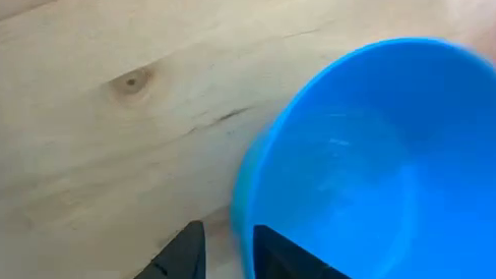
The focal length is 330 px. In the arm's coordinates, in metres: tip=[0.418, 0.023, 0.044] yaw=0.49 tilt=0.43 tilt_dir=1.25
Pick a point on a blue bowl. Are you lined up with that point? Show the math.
Blue bowl: pixel (381, 177)
Where the gripper would land: (204, 222)
Error right in the picture: about 0.080 m
Error up in the picture: about 0.018 m
Picture right, in the arm's axes = (cos(yaw), sin(yaw)) = (cos(0.49), sin(0.49)) = (0.882, 0.471)
Picture up, in the arm's axes = (-sin(yaw), cos(yaw)) = (-0.471, 0.882)
Move = error right * picture right + error up * picture up = 0.080 * (0.882, 0.471) + 0.018 * (-0.471, 0.882) = (0.062, 0.054) m
New position = tip + move = (0.418, 0.023) + (0.062, 0.054) = (0.480, 0.077) m
Length of the move = sqrt(0.062^2 + 0.054^2) = 0.082 m
Lined up (within 0.02 m)? 0.082 >= 0.02, so no
